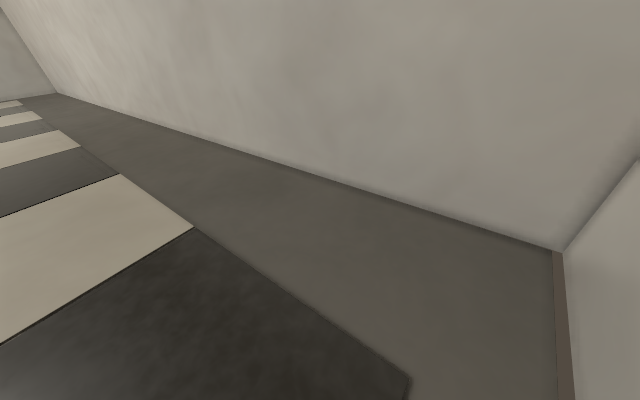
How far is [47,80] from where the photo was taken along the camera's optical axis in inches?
150.23

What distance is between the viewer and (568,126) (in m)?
0.492

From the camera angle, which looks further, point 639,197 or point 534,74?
point 534,74

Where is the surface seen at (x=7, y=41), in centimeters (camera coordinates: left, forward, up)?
(460.4, 341.6, 233.5)

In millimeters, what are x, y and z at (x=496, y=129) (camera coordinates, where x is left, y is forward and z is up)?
(-433, 569, 173)

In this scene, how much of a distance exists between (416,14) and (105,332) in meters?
1.020

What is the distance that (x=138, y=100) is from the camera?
74.64 inches

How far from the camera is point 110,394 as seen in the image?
1.380 ft

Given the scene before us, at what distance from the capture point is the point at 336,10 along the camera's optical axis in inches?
25.72

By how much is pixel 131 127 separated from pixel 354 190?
2.002 m

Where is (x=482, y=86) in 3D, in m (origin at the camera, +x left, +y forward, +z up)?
(-0.381, 0.544, 0.266)

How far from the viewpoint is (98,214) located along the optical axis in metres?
0.890

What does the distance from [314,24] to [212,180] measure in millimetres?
747

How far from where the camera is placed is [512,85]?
1.681 feet

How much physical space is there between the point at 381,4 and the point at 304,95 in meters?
0.368

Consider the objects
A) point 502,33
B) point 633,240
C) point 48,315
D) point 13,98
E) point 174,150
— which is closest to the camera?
point 633,240

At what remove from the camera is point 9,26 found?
339.1 cm

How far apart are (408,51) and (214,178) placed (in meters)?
0.914

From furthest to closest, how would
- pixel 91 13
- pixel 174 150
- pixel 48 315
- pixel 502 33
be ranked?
1. pixel 91 13
2. pixel 174 150
3. pixel 48 315
4. pixel 502 33

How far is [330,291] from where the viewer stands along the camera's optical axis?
56.9cm

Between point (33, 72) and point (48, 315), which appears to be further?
point (33, 72)

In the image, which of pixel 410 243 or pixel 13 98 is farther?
pixel 13 98

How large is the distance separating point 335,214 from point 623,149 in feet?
2.194
